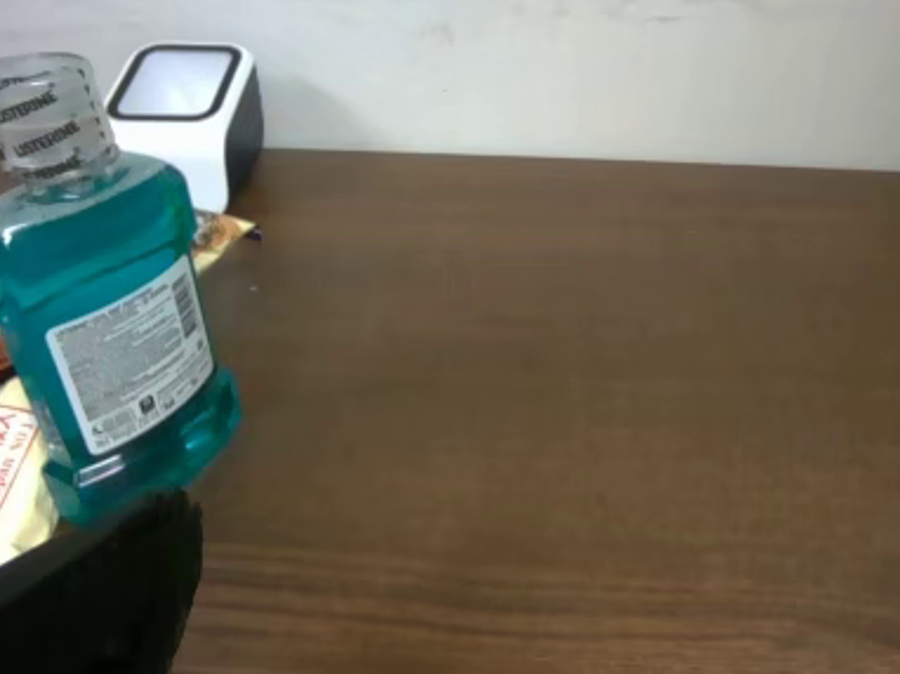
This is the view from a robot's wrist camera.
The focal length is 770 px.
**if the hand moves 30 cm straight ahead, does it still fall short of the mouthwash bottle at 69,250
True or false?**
False

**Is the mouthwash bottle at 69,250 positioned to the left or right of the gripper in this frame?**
Left

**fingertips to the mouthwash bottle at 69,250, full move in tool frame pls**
16.1 cm to the left, 3.2 cm down, 15.1 cm forward

